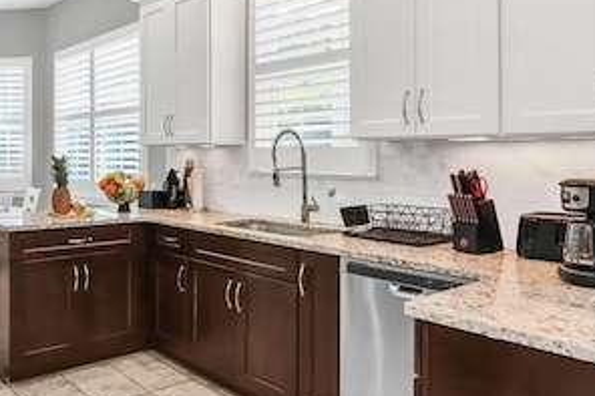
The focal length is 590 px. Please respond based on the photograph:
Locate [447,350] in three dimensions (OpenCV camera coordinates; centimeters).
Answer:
(37, 39, 171)

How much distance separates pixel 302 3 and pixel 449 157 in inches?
50.8

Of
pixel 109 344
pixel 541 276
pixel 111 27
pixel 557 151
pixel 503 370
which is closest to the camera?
pixel 503 370

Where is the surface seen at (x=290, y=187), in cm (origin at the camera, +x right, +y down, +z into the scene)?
(-7, -7, 372)

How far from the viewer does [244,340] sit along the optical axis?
3.15 m

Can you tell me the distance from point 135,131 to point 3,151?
2.32 meters

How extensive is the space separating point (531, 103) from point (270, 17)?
184 cm

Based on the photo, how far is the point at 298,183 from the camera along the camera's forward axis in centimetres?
368

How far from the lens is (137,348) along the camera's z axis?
3.75m

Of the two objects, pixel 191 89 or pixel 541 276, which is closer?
pixel 541 276

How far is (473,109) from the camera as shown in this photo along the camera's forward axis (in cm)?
255

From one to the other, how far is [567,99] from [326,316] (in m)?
1.28

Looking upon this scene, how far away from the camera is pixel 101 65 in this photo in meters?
5.44

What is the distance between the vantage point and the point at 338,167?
3.41 m

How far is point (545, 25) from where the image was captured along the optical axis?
235 cm

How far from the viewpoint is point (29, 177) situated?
6.43 meters

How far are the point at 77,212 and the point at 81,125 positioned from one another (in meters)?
2.46

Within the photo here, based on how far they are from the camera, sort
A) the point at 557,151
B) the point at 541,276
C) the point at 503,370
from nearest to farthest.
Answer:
the point at 503,370 < the point at 541,276 < the point at 557,151

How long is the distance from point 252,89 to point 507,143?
5.40 feet

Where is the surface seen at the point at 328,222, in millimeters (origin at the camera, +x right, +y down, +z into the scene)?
(151, 128, 3537)

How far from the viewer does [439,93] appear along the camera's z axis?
2.65 metres

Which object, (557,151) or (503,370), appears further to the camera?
(557,151)

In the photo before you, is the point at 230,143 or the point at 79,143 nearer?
the point at 230,143
